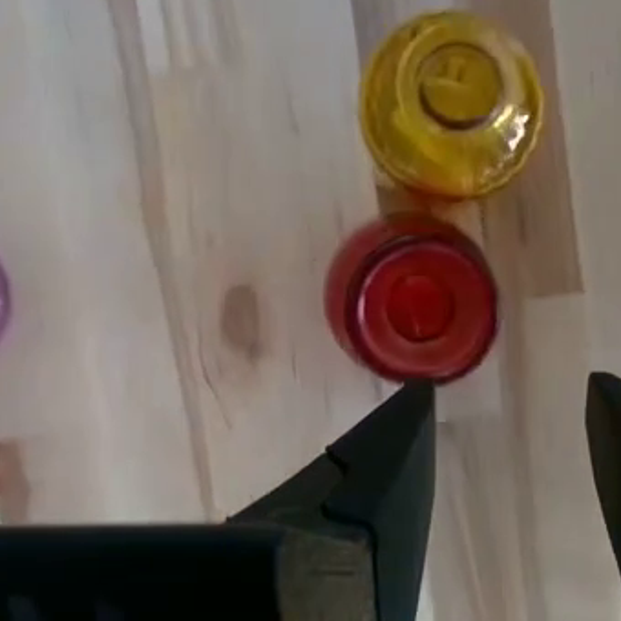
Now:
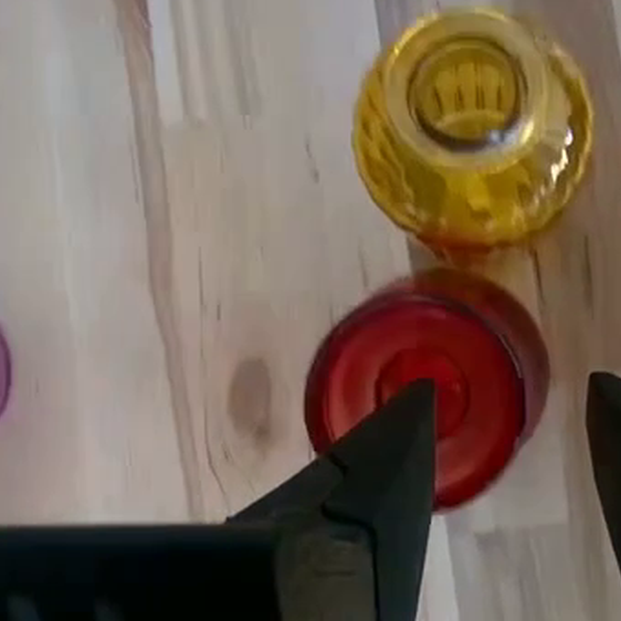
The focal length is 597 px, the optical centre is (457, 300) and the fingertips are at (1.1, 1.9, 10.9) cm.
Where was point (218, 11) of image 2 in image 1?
out of view
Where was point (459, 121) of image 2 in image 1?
[449, 104]
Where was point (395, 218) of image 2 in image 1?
[389, 173]
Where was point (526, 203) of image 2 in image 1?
[494, 168]
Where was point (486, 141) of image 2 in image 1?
[471, 121]
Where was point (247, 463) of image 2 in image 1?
[239, 375]
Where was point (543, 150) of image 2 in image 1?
[509, 128]
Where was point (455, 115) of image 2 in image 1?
[446, 100]
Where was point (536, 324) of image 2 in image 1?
[482, 256]
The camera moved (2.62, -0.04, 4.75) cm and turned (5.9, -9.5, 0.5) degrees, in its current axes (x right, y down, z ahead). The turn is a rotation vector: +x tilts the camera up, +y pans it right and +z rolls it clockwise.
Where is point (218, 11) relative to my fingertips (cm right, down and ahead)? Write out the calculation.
Match in image 1: out of view, so can't triangulate
Estimated depth: about 22.8 cm
Right of the camera: about -9.2 cm
Down from the camera: about -11.2 cm
Offset = (right, down, depth) - fingertips = (-9.2, -11.2, 22.8) - (1.1, 1.9, 10.9) = (-10.3, -13.1, 11.9) cm
If I closed now, would that point be between the fingertips? no
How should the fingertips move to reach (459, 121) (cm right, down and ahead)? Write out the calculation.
Match in image 1: (449, 104)
Lens distortion: small
Corrected for the turn = (449, 104) rotated by (-5.9, 9.5, -0.5) degrees = (546, 168)
Shift in x = 546 - 459 = 87 px
Pixels from centre = 546 - 457 = 89 px
Depth = (focal length * move right - pixels from centre * move ahead) / shift = (597 * 2.62 - 89 * 4.75) / 87 = (1564.14 - 422.75) / 87 = 1141.39 / 87 = 13.1 cm
Right of the camera = (x - centre x) * depth / focal length = (459 - 457) * 13.1 / 597 = 0.0 cm
Down from the camera = (y - centre y) * depth / focal length = (121 - 300) * 13.1 / 597 = -3.9 cm
Offset = (right, down, depth) - fingertips = (0.0, -3.9, 13.1) - (1.1, 1.9, 10.9) = (-1.1, -5.8, 2.2) cm
If I closed now, would that point be between the fingertips? no
